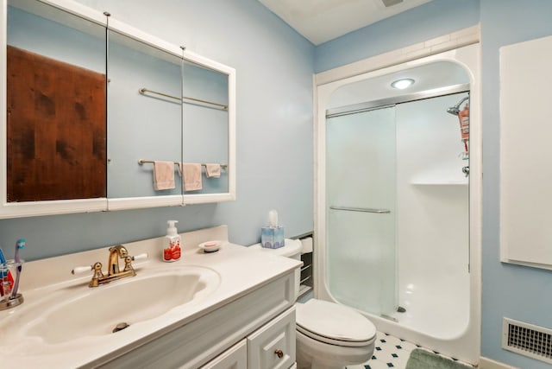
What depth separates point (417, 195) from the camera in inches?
94.9

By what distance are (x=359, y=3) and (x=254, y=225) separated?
158cm

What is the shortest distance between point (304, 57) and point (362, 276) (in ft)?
6.10

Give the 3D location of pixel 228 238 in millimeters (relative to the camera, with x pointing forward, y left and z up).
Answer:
(1394, 269, -300)

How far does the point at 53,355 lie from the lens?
0.49 metres

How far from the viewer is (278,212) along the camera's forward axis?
172 centimetres

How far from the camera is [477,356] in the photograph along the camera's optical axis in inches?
57.8

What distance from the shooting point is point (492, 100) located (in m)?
1.38

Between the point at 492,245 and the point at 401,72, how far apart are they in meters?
1.26

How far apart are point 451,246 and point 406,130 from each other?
116 centimetres

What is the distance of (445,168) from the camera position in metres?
2.31

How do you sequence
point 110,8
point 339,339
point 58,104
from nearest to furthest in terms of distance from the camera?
point 58,104 → point 110,8 → point 339,339

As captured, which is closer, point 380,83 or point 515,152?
point 515,152

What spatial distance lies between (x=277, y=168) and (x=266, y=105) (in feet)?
1.39

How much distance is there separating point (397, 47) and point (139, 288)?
80.5 inches

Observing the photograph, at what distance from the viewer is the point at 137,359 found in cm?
56

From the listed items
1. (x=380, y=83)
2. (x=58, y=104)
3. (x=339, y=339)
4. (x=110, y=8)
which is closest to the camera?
(x=58, y=104)

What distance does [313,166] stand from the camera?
2109mm

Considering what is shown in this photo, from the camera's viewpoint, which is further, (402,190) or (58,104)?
(402,190)

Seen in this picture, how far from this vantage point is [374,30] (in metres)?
1.81

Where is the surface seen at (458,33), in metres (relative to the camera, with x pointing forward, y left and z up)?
(1.50, -1.10, 0.91)

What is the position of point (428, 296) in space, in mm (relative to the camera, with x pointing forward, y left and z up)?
(2273, -1395, -1027)

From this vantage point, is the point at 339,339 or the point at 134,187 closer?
the point at 134,187
